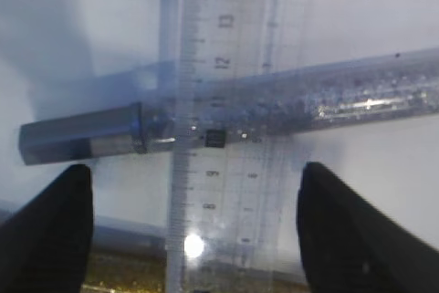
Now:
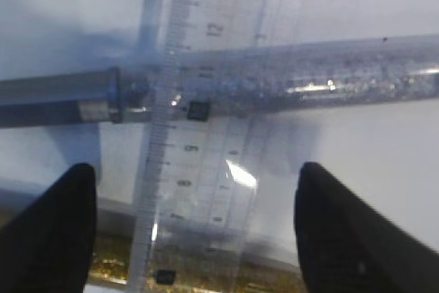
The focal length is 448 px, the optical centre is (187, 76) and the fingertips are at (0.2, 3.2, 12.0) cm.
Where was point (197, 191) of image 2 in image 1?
[222, 214]
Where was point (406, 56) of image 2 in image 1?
[416, 71]
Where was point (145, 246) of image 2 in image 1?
[178, 268]
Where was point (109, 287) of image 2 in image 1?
out of view
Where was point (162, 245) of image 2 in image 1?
[195, 266]
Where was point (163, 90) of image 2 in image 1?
[180, 121]
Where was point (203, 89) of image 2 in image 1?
[217, 118]
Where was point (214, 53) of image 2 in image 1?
[224, 84]
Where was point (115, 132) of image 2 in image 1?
[144, 162]
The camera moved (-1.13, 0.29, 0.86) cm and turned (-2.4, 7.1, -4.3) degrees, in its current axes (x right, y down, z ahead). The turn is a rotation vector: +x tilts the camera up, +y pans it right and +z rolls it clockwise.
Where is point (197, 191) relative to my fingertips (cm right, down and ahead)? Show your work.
In image 1: (222, 214)
Lens distortion: small
With the camera's turn undone = (222, 214) rotated by (2.4, -7.1, 4.3) degrees = (157, 194)
Disparity in x = 157 - 197 = -40 px
Pixels from centre = 157 - 187 = -30 px
Depth = (focal length * move right - pixels from centre * move ahead) / disparity = (448 * (-1.13) - (-30) * 0.86) / (-40) = (-506.24 - (-25.8)) / (-40) = -480.44 / (-40) = 12.0 cm
Right of the camera = (x - centre x) * depth / focal length = (197 - 187) * 12.0 / 448 = 0.3 cm
Down from the camera = (y - centre y) * depth / focal length = (191 - 76) * 12.0 / 448 = 3.1 cm
From the fingertips = (right, down, depth) - fingertips = (0.3, 3.1, 12.0) - (0.2, 3.2, 12.0) = (0.1, -0.1, 0.0) cm
Between the fingers? yes
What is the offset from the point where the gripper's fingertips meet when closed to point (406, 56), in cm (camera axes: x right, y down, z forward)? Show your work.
In image 1: (416, 71)
Lens distortion: small
With the camera's turn undone = (416, 71) rotated by (2.4, -7.1, 4.3) degrees = (350, 67)
Disparity in x = 350 - 406 = -56 px
Pixels from centre = 350 - 187 = 163 px
Depth = (focal length * move right - pixels from centre * move ahead) / disparity = (448 * (-1.13) - 163 * 0.86) / (-56) = (-506.24 - 140.18) / (-56) = -646.42 / (-56) = 11.5 cm
Right of the camera = (x - centre x) * depth / focal length = (406 - 187) * 11.5 / 448 = 5.6 cm
Down from the camera = (y - centre y) * depth / focal length = (56 - 76) * 11.5 / 448 = -0.5 cm
From the fingertips = (right, down, depth) - fingertips = (5.6, -0.5, 11.5) - (0.2, 3.2, 12.0) = (5.4, -3.7, -0.5) cm
Between the fingers? no
